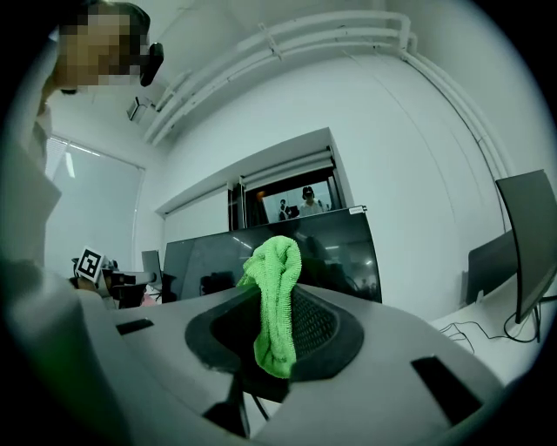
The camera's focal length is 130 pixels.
The image puts the spot at (392,199) at a depth of 46 centimeters.
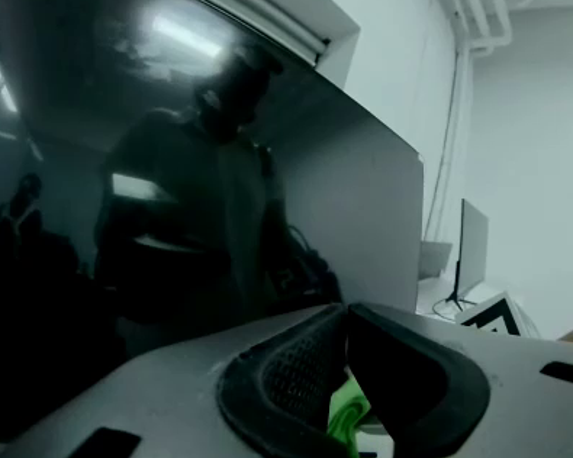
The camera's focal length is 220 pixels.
The image puts the spot at (328,318) at a depth of 10 centimeters.
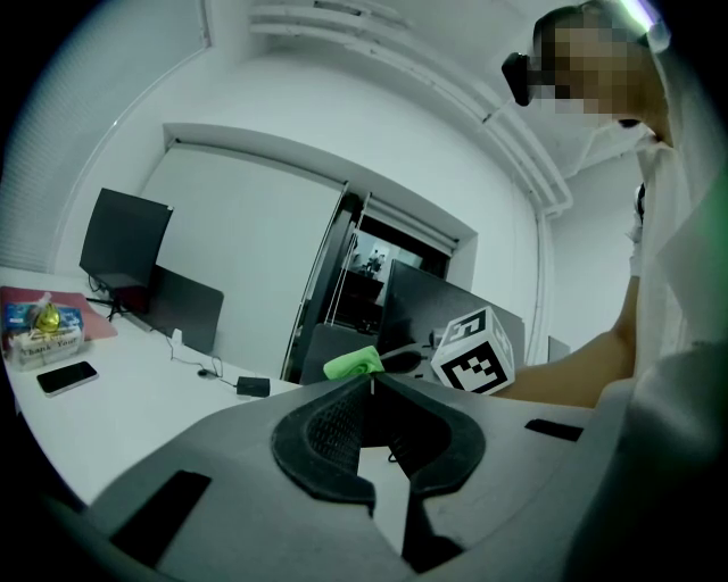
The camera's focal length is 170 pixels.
The image puts the spot at (473,150) at a depth of 112 centimeters.
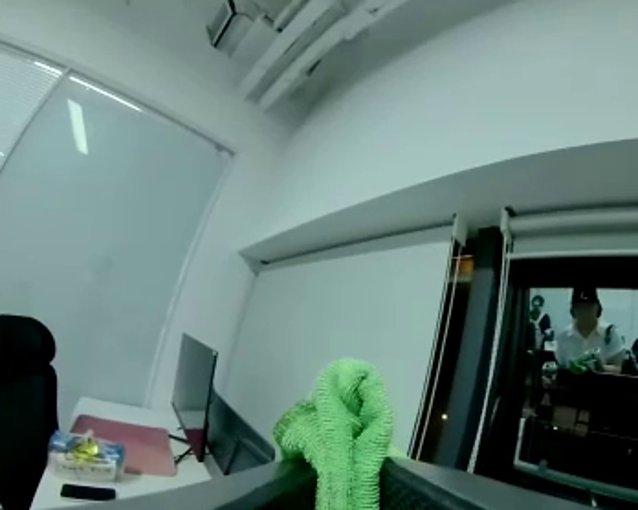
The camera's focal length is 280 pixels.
The image puts the spot at (217,298) at a depth of 162 centimeters.
